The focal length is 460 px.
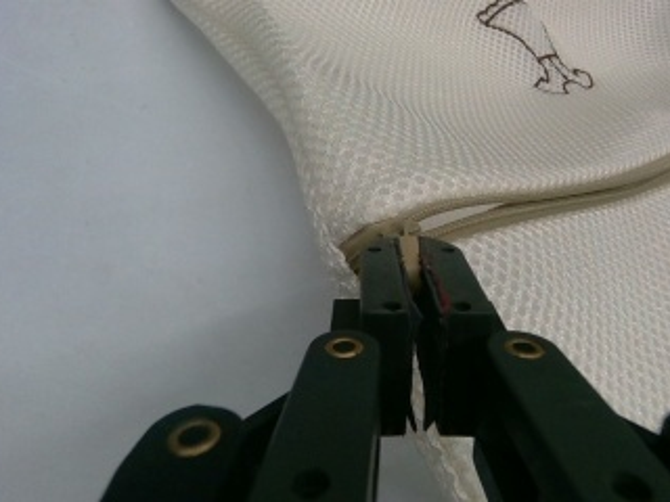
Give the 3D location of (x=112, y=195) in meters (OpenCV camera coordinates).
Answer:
(-0.081, -0.020, 0.170)

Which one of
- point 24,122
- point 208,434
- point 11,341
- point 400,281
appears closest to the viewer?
point 208,434

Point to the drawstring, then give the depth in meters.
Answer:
(566,193), 0.185 meters

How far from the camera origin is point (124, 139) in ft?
0.606

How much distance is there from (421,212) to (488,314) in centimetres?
8.0

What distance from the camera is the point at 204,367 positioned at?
14.2cm

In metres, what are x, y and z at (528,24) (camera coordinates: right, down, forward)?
(0.114, -0.133, 0.258)

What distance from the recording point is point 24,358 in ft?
0.446

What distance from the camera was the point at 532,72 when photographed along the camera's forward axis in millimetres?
243

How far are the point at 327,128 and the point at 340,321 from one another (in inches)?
3.77

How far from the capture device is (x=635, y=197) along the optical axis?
198 mm

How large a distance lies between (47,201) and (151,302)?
5.6 cm

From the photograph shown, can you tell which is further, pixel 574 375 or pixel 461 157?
pixel 461 157

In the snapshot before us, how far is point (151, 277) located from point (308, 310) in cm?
5.3

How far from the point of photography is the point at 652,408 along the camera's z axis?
5.80 inches

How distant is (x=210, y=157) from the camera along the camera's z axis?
186 mm

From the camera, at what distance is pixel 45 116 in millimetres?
185

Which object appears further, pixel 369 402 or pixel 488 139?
pixel 488 139
